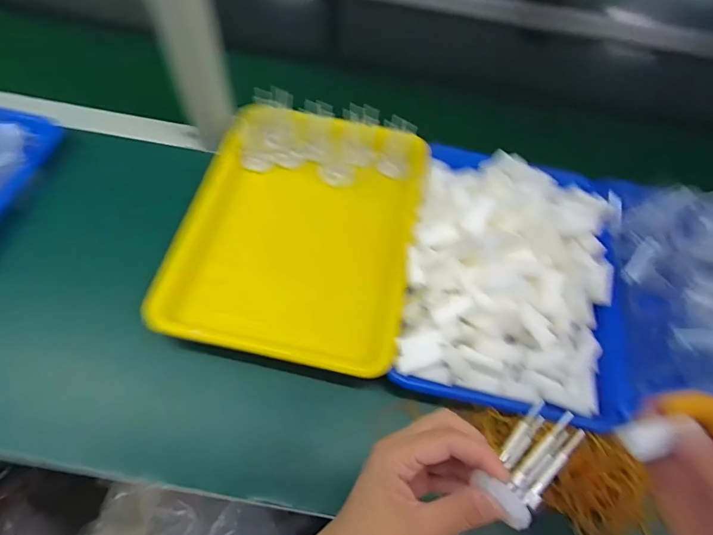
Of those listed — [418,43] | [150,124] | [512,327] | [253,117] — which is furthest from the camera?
[418,43]

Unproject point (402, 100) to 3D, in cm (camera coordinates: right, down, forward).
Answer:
(16.4, -59.4, 150.9)

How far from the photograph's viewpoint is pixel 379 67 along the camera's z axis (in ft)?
4.90

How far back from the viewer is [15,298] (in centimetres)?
52.6

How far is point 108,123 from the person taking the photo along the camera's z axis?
0.60 metres

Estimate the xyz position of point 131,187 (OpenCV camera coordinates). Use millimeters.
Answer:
(-321, -113, 604)

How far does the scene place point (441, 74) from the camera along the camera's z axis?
1.33m

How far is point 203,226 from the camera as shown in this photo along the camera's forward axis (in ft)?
1.67

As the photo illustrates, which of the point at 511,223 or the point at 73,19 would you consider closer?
the point at 511,223

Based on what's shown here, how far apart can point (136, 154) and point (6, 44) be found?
1127 millimetres

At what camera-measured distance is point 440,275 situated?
46.0 cm

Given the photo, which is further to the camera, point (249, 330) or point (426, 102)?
point (426, 102)

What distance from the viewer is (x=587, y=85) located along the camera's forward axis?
4.190ft

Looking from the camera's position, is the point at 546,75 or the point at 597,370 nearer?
the point at 597,370

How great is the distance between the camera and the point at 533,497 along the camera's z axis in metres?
0.25

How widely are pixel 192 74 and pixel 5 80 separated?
4.046 ft

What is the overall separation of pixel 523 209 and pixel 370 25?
1.21 m

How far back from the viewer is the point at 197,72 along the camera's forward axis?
0.50m

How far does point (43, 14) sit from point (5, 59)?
0.606 feet

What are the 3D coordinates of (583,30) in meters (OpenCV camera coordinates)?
(0.624, -0.652, 1.160)

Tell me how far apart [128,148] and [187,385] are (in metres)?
0.36

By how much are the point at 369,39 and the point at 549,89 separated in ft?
2.07

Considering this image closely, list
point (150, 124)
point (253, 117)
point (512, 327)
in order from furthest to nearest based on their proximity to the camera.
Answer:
point (150, 124) → point (253, 117) → point (512, 327)
